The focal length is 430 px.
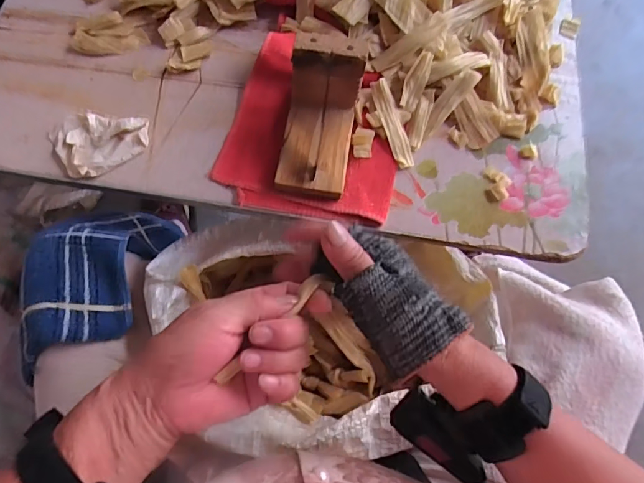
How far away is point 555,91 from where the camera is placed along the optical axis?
439 mm

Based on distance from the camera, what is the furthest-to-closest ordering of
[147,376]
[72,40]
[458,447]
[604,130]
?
[604,130] → [72,40] → [458,447] → [147,376]

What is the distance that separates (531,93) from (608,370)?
10.51 inches

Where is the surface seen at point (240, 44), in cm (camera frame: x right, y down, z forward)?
(-8.4, -20.1, 43.5)

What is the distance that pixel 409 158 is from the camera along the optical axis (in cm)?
40.0

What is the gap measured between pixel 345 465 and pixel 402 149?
10.50 inches

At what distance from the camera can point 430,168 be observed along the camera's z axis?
0.402 m

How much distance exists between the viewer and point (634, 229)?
0.899 meters

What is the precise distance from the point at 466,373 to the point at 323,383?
0.798 ft

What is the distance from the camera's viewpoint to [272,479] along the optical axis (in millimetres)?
251

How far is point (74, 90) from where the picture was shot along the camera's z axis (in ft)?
1.328

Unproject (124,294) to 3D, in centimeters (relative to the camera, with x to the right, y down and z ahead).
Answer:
(-18.0, 4.8, 38.3)

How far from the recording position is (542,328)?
0.434 metres

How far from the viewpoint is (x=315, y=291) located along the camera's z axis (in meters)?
0.286

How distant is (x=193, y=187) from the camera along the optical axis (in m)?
0.380

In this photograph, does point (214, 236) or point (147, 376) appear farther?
point (214, 236)

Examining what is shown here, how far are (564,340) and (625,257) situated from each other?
62.6 cm

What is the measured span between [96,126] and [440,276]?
36.8 cm

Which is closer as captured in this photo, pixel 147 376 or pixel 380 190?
pixel 147 376

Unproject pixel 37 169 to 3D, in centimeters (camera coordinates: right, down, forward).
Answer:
(-25.4, -6.4, 37.3)

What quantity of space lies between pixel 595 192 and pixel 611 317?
2.106ft

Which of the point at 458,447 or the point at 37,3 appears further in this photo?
the point at 37,3

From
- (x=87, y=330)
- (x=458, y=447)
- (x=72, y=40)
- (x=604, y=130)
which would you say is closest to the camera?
(x=458, y=447)
